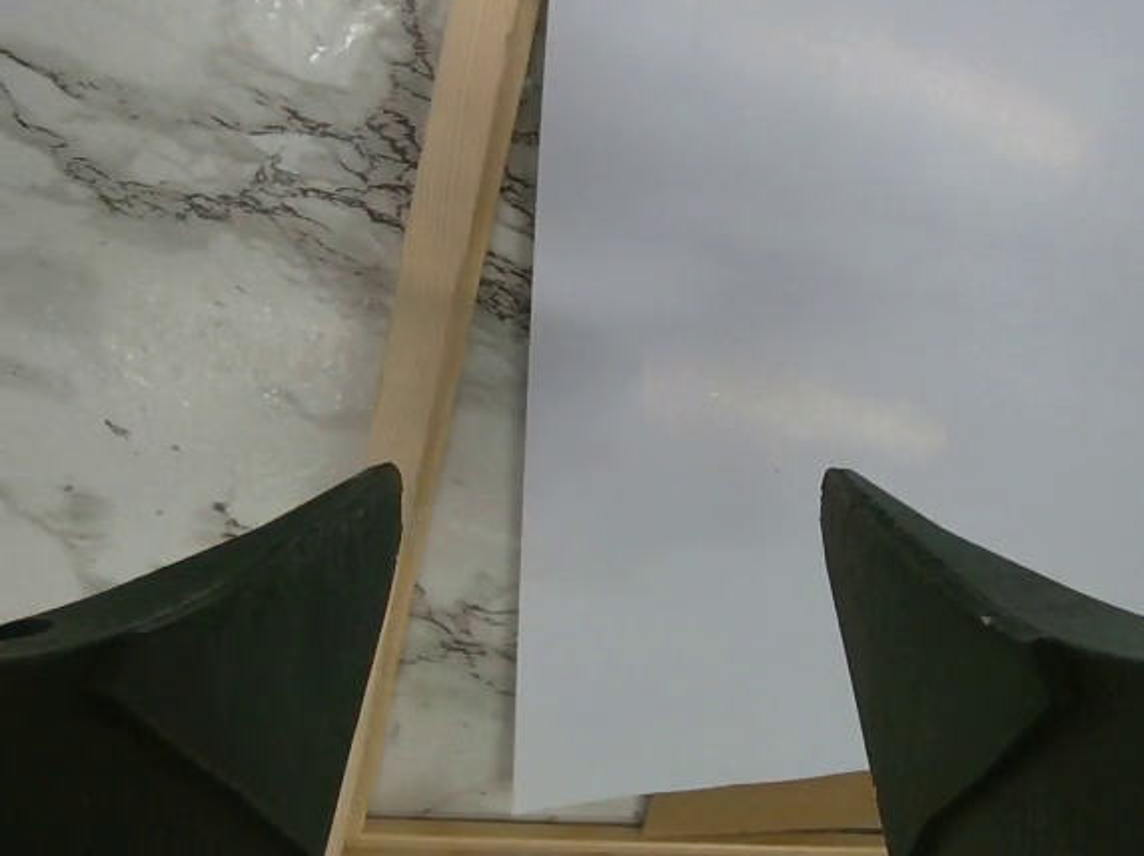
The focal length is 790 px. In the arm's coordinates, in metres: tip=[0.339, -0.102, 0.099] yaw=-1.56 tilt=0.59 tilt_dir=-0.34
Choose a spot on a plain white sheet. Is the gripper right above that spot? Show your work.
Plain white sheet: at (907, 196)
Going straight down, the gripper lands at: (557, 363)
Error right in the image ≈ 0.103 m
Error up in the image ≈ 0.046 m
Image right, in the arm's axes = (cos(yaw), sin(yaw)) = (cos(-1.56), sin(-1.56)) = (0.011, -1.000)
Image up, in the arm's axes = (-sin(yaw), cos(yaw)) = (1.000, 0.011)
Move = error right · image right + error up · image up = 0.103 · (0.011, -1.000) + 0.046 · (1.000, 0.011) = (0.047, -0.102) m
New position = tip + move = (0.339, -0.102) + (0.047, -0.102) = (0.386, -0.204) m
Distance to move = √(0.047² + (-0.102)²) = 0.112 m
Lined up (within 0.02 m)? 0.112 ≥ 0.02, so no
